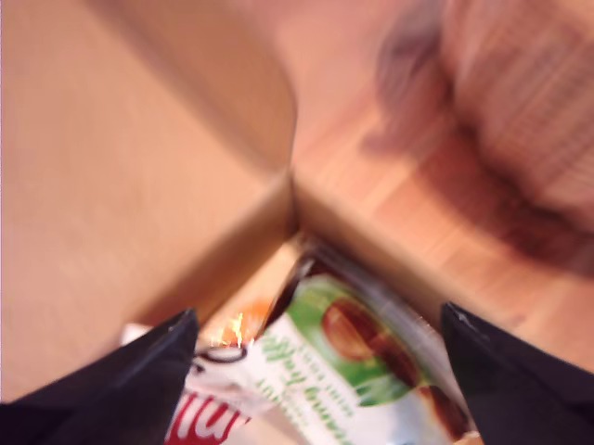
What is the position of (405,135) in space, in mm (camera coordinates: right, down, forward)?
(60, -54, 249)

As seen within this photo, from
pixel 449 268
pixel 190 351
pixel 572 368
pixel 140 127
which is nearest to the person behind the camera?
pixel 572 368

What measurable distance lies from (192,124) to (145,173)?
27mm

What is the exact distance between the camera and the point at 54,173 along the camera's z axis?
15.5 cm

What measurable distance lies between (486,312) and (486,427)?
11.1cm

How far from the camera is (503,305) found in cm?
20.9

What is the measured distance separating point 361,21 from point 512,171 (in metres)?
0.144

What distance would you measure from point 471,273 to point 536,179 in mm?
57

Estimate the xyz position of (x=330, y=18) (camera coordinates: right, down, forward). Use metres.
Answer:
(0.019, -0.143, 0.288)

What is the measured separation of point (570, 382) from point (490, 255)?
0.471 feet

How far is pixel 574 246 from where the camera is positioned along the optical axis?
0.217 meters

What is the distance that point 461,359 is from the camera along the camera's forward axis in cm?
11.7

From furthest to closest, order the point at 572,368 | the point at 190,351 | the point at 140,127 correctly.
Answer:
the point at 140,127 → the point at 190,351 → the point at 572,368

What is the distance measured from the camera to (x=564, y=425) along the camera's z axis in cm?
7.8

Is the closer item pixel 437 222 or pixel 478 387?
pixel 478 387

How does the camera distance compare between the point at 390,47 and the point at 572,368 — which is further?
the point at 390,47

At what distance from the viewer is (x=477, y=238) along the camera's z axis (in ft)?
0.729

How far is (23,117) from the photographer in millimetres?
154

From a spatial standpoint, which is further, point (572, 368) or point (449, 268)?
point (449, 268)

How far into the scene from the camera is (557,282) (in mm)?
211

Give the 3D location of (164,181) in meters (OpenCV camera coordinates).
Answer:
(-0.054, -0.018, 0.162)

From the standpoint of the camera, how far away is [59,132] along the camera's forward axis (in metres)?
0.156
